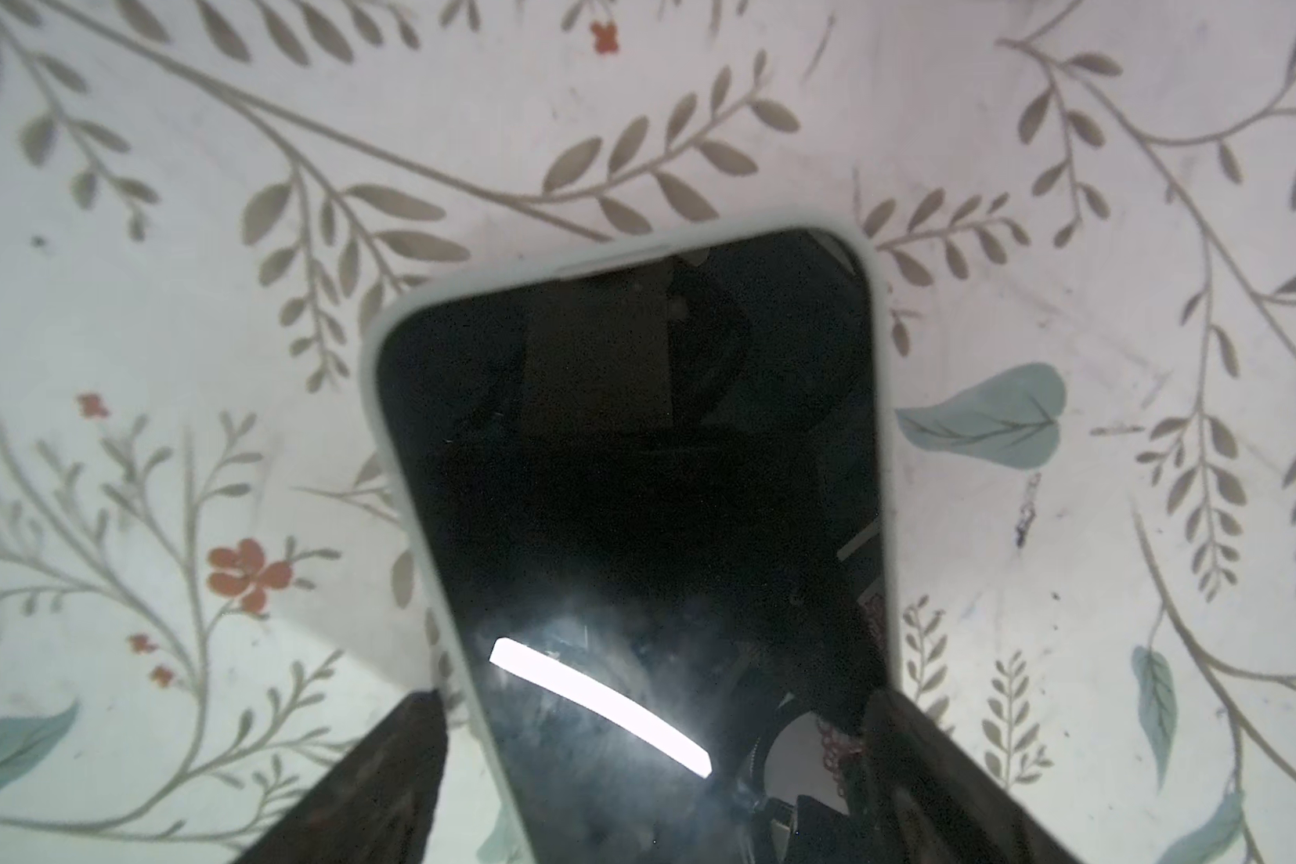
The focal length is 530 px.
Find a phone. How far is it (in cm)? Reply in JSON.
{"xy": [627, 410], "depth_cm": 8.7}
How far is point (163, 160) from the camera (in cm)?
7.3
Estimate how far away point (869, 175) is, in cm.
8.0
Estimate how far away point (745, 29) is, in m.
0.074
